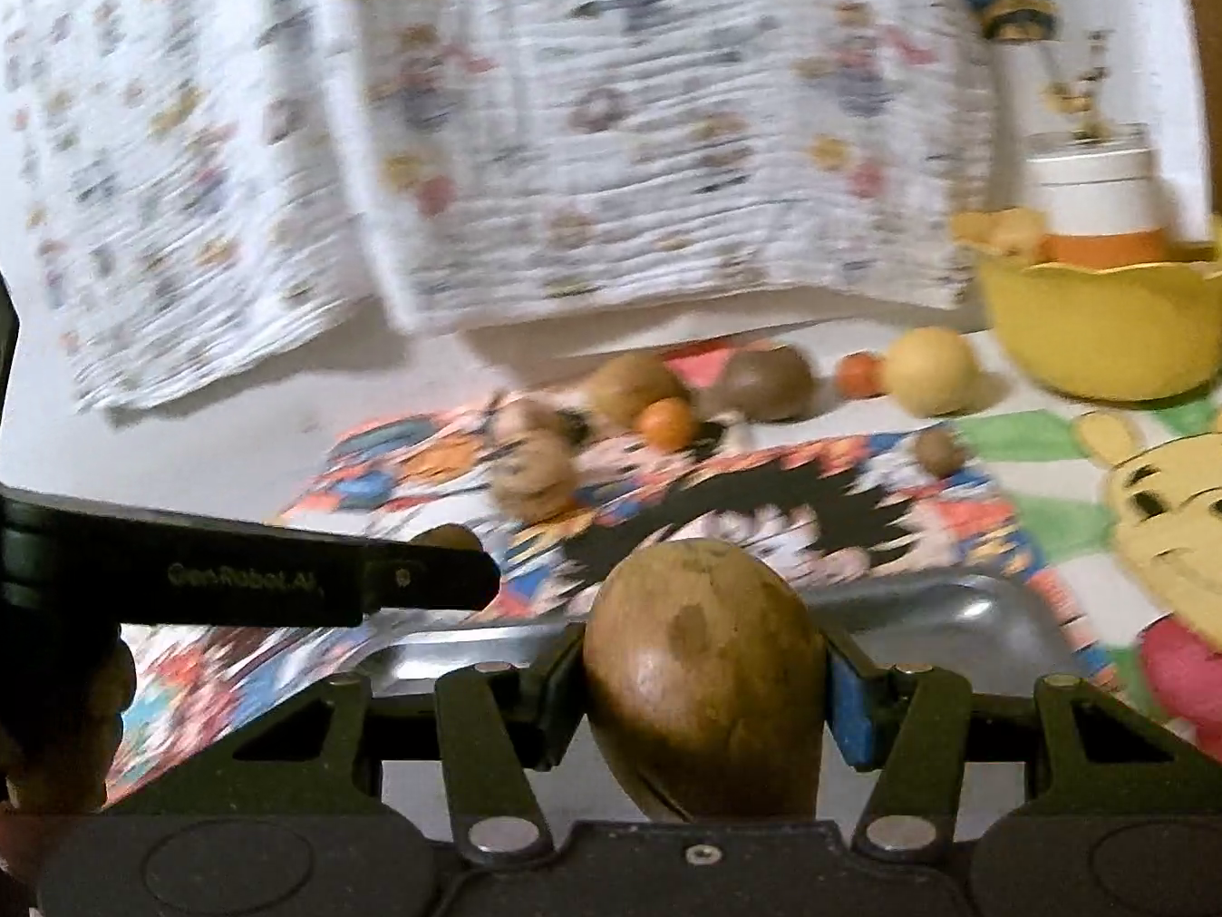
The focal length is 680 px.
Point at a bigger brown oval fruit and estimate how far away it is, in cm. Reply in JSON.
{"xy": [703, 654], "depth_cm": 10.5}
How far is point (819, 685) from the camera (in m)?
0.112
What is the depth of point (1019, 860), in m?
0.049
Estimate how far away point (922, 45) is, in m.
0.376
